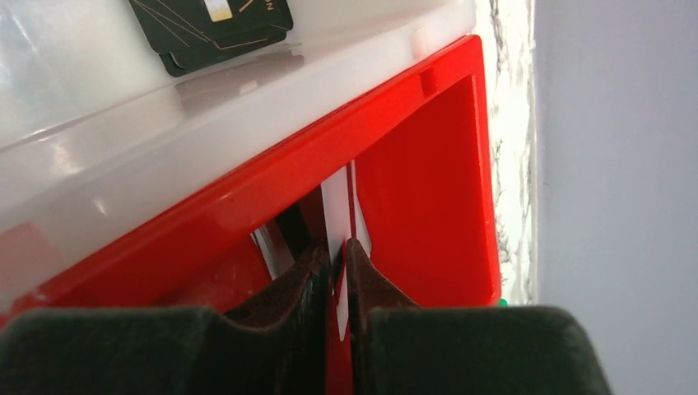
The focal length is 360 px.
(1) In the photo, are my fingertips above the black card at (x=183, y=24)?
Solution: no
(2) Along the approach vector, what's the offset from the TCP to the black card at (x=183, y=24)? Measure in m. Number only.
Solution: 0.039
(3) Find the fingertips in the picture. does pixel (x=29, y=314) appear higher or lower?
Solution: lower
